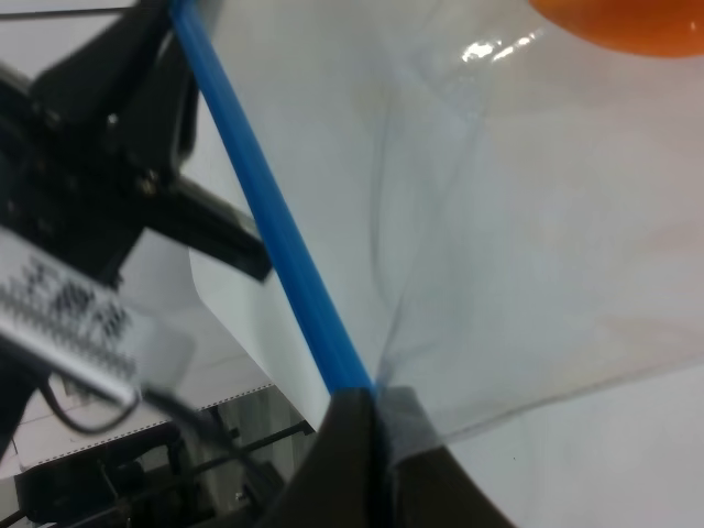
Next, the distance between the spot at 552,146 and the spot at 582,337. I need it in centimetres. 6.9
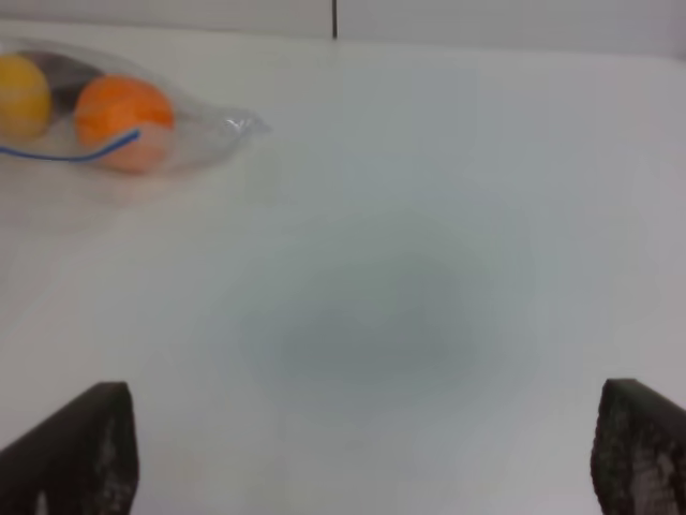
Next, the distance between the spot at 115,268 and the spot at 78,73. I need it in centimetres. 19.5
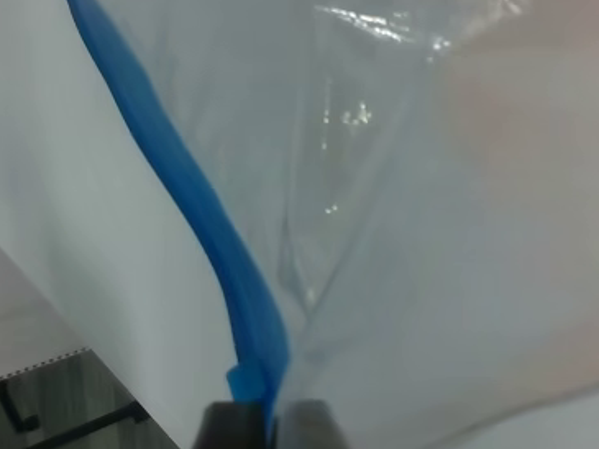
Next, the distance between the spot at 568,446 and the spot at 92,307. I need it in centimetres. 36.0
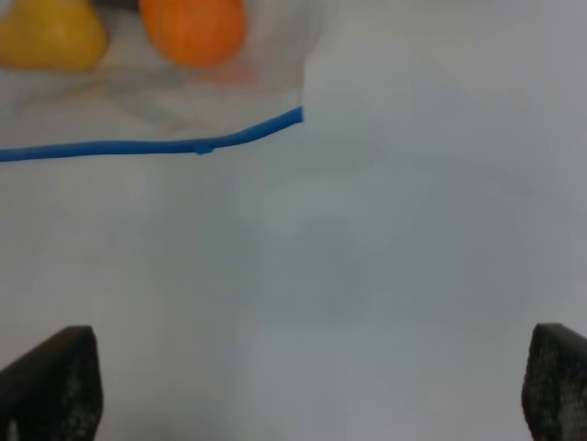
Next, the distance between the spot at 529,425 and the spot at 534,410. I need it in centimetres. 0.5
